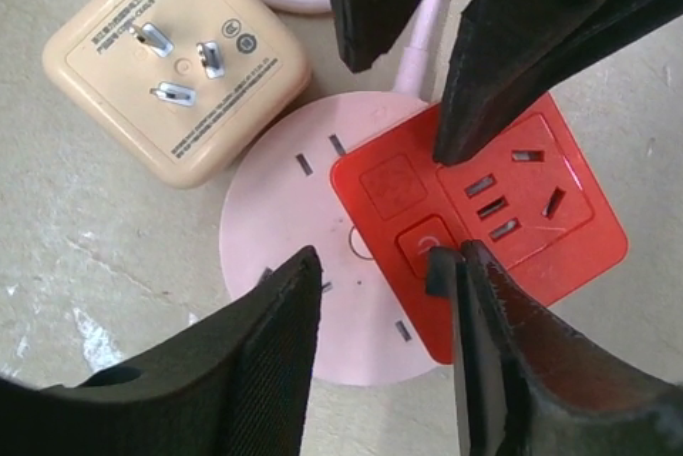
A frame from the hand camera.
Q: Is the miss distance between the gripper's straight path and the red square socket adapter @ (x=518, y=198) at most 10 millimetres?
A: Nope.
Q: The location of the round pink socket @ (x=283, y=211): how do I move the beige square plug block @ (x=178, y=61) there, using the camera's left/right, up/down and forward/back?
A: Right 22 millimetres, down 45 millimetres, forward 34 millimetres.
